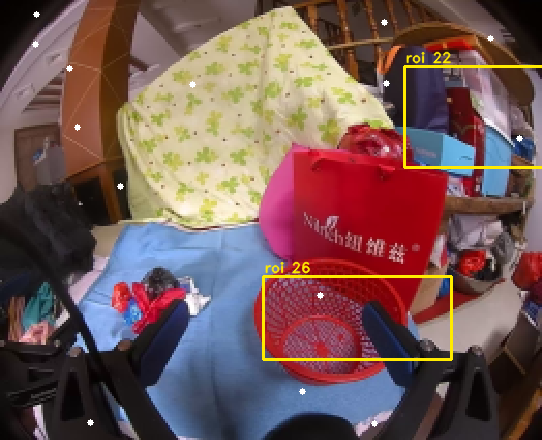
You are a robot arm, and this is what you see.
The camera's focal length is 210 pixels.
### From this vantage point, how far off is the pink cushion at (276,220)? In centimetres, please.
64.3

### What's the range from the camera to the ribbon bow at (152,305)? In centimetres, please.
37.8

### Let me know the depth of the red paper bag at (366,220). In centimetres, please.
34.4

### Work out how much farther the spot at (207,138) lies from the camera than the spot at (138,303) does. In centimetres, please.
62.2

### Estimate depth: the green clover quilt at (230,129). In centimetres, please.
100.8

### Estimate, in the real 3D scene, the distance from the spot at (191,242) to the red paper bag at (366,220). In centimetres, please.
68.5

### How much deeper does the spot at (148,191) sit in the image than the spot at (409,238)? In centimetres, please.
75.8

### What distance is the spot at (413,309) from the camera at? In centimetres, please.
81.6

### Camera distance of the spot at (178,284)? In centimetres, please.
47.1

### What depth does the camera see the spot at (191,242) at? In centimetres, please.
80.7

